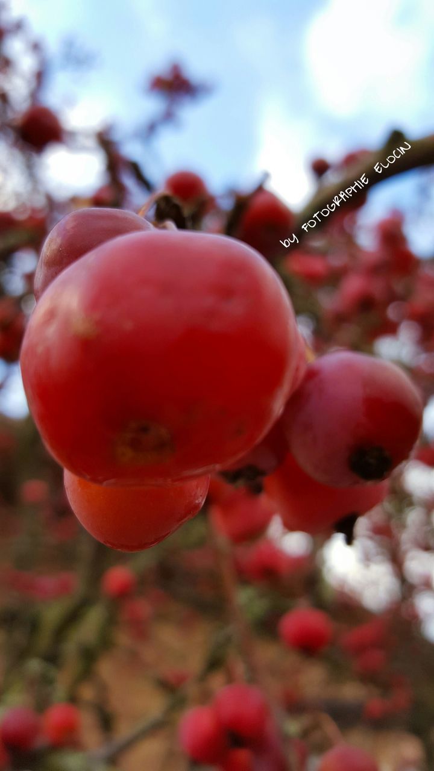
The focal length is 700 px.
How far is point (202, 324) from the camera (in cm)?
6.0
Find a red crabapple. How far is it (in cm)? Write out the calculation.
Position in the image: (157, 357)
Opposite edges: (35, 419), (285, 292)
Apparent span = sqrt((285 - 35)**2 + (419 - 292)**2) = 280 px
Actual span ~ 2.5 cm
Distance from the camera = focal length * actual span / apparent span = 700 * 2.5 / 280 = 6.2 cm
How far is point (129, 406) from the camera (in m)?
0.060
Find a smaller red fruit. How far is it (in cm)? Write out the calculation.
Position in the image: (203, 735)
Opposite edges: (192, 707), (213, 762)
Apparent span = sqrt((213 - 192)**2 + (762 - 707)**2) = 59 px
Actual span ~ 1.6 cm
Distance from the camera = focal length * actual span / apparent span = 700 * 1.6 / 59 = 19.0 cm
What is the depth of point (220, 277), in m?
0.061
